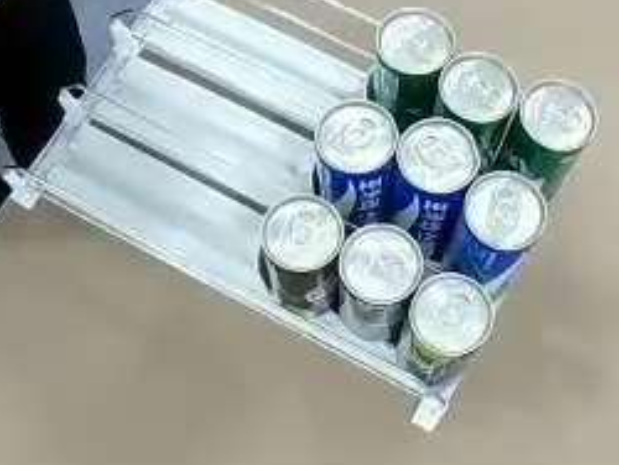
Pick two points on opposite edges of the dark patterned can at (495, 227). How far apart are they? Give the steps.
Real span ≈ 4.5 cm
Opposite edges: (464, 209), (528, 246)
Span in the image = √((528 − 464)² + (246 − 209)²) = 74 px
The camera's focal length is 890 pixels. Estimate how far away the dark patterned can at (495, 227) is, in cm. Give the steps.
Distance = focal length × real span / span in the image = 890 × 4.5 / 74 = 54.1 cm
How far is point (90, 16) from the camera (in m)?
1.73
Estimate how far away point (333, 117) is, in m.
0.55
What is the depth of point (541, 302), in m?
0.67
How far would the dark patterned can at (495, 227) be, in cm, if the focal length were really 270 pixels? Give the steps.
Distance = focal length × real span / span in the image = 270 × 4.5 / 74 = 16.4 cm
